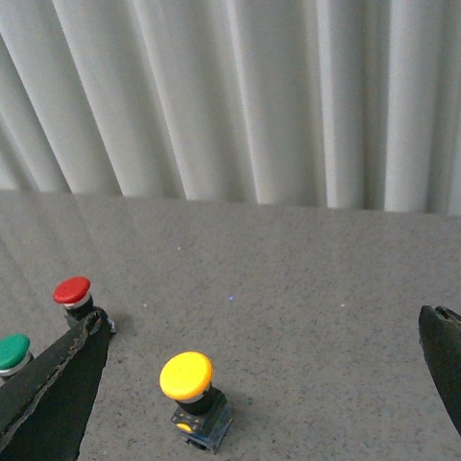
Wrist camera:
Tell me whether the green button seen at (7,352) is left or right of the end effector.
[1] left
[2] right
Answer:
1
For the next grasp on the red button seen at (73,288), shift left or shift right?
[1] left
[2] right
Answer:
1
Does the yellow cap seen at (186,374) lie on the left-hand or right-hand side of the gripper?
[1] right
[2] left
Answer:
2
What is the projected distance from the fingertips to the red button seen at (73,288) along the approach direction?
[1] 42.0 centimetres
[2] 23.7 centimetres
Answer:
2
Give the along-axis distance from the fingertip plane to the green button seen at (7,352).
[1] 4.0 centimetres
[2] 31.2 centimetres
[3] 15.7 centimetres
[4] 7.9 centimetres
Answer:
3
